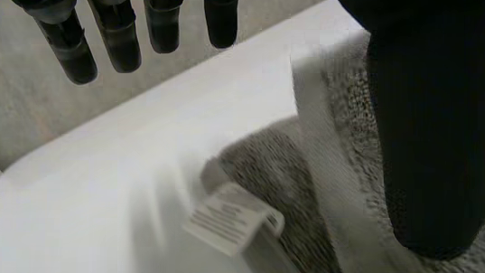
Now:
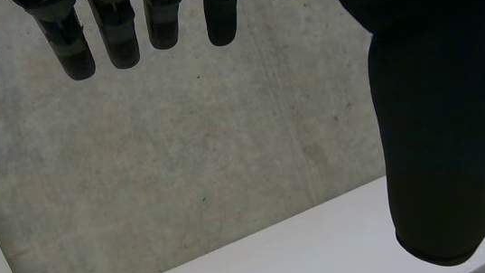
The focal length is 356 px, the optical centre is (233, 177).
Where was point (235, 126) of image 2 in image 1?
out of view
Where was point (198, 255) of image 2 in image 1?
[175, 73]
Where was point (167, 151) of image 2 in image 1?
out of view
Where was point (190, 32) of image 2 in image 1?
out of view
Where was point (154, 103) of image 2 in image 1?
out of view
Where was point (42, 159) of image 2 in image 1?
out of view
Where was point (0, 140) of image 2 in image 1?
out of view
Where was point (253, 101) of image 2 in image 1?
out of view
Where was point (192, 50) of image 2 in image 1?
out of view
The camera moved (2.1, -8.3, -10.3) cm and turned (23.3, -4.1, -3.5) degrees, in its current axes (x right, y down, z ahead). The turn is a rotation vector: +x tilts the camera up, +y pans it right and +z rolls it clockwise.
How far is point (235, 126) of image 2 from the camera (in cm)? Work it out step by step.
In image 1: out of view, so can't triangulate
Depth by eye ≈ 68.1 cm
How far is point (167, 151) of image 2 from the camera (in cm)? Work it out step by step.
In image 1: out of view, so can't triangulate
Depth by eye ≈ 65.9 cm
